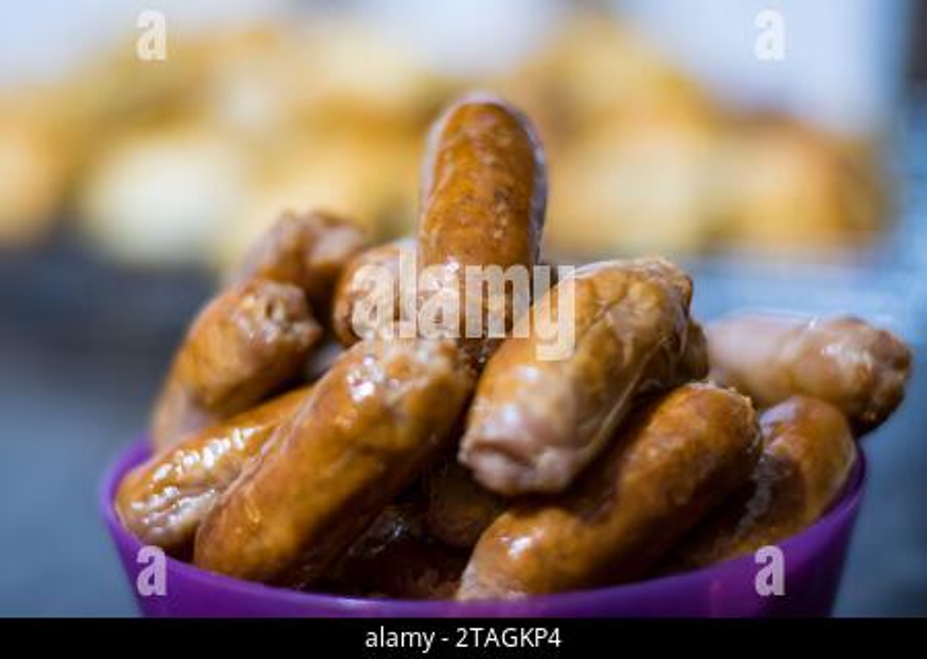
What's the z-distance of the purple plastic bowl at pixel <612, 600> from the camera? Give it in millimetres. 345
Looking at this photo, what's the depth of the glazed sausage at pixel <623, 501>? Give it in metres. 0.357
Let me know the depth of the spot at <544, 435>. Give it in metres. 0.345
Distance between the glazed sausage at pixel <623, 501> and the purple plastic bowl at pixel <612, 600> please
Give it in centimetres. 2.2
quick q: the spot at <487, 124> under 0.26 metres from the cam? no
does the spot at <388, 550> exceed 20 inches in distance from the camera no
